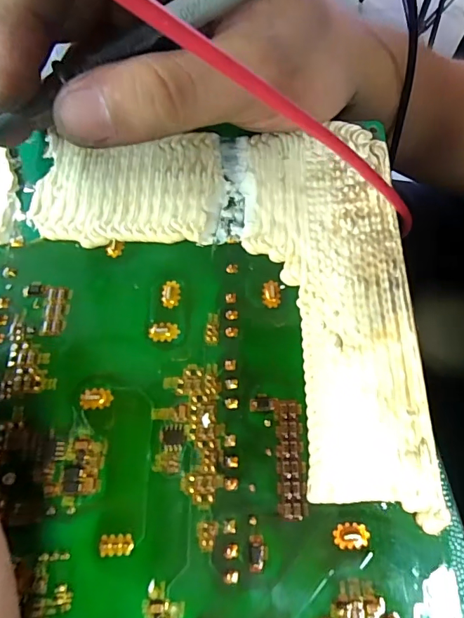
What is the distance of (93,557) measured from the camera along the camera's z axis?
0.383 feet

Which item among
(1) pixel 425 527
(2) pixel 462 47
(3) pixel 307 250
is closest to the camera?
(1) pixel 425 527

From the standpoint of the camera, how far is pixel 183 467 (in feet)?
0.398

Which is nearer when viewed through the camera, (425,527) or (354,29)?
(425,527)

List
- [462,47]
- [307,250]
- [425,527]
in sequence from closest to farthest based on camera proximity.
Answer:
1. [425,527]
2. [307,250]
3. [462,47]

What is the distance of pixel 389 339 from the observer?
12.5 centimetres

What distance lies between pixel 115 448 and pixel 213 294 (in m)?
0.051

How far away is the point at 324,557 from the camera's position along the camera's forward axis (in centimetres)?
11.2

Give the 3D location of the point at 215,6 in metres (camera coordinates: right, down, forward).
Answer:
(-0.004, -0.085, 0.116)

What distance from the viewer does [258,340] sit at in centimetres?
13.1

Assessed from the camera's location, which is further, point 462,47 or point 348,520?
point 462,47

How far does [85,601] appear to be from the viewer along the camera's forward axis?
0.375 feet

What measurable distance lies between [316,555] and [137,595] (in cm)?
4.5

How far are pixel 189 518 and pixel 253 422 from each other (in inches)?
1.12

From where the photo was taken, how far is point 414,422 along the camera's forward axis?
117 millimetres

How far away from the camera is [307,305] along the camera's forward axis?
131 mm

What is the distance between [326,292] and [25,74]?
0.100 metres

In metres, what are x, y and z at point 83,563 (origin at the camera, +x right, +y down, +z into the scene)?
(-0.036, 0.063, 0.117)

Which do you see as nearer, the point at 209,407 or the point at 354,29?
the point at 209,407

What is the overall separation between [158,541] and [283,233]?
0.093 meters

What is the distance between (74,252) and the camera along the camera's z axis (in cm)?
14.4

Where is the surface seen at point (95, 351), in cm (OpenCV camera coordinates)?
(-3.9, 1.2, 13.3)

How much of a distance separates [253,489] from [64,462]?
51 mm
